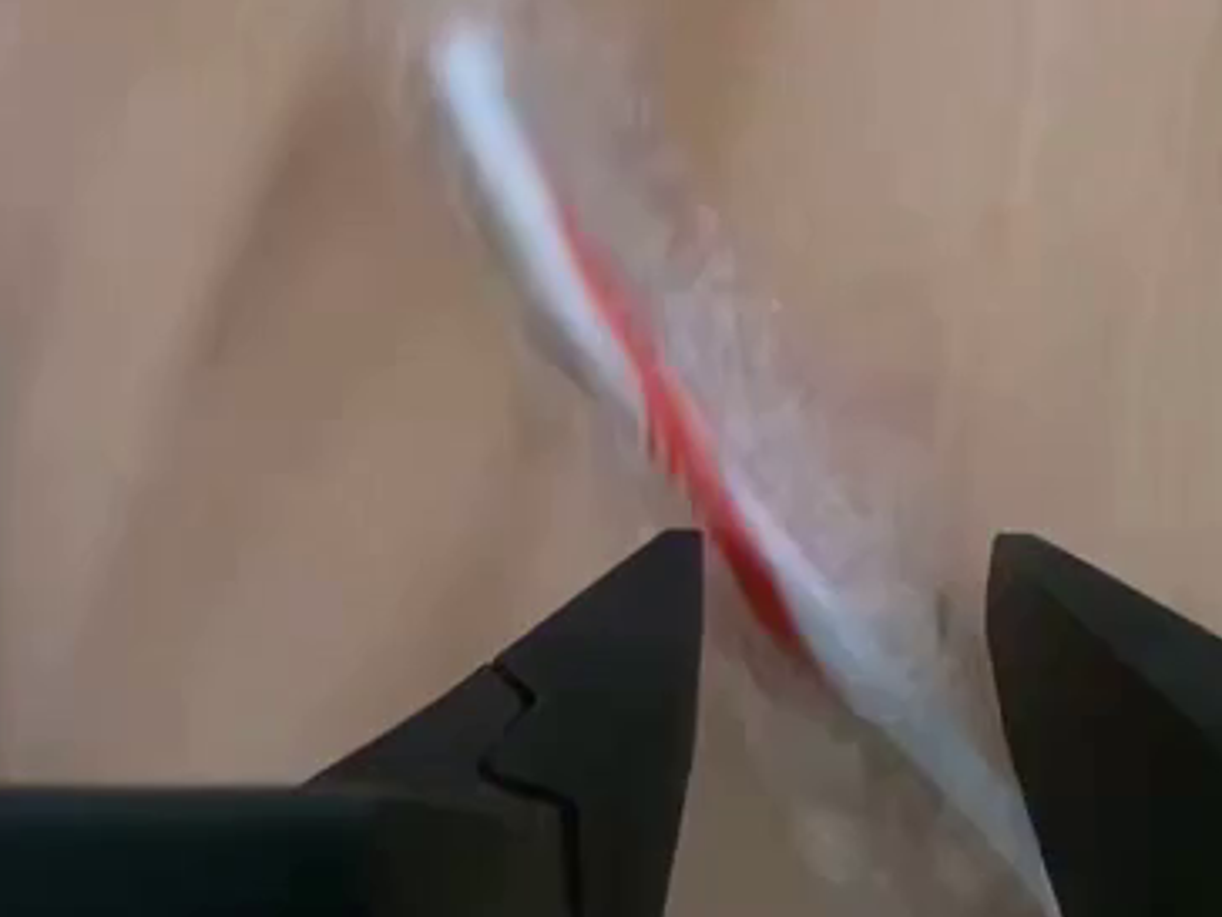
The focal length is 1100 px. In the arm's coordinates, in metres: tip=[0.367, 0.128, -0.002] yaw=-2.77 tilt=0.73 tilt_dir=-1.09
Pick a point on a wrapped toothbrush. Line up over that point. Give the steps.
Wrapped toothbrush: at (703, 502)
Going straight down, the gripper lands at: (869, 588)
Error right in the picture ≈ -0.018 m
Error up in the picture ≈ 0.009 m
Picture right, in the arm's axes = (cos(yaw), sin(yaw)) = (cos(-2.77), sin(-2.77)) = (-0.932, -0.363)
Picture up, in the arm's axes = (-sin(yaw), cos(yaw)) = (0.363, -0.932)
Move = error right × picture right + error up × picture up = -0.018 × (-0.932, -0.363) + 0.009 × (0.363, -0.932) = (0.020, -0.002) m
Target = tip + move = (0.367, 0.128) + (0.020, -0.002) = (0.387, 0.126) m
Length of the move = √(0.020² + (-0.002)²) = 0.02010 m
Lined up already (within 0.02 m)? 0.02010 ≥ 0.02, so no
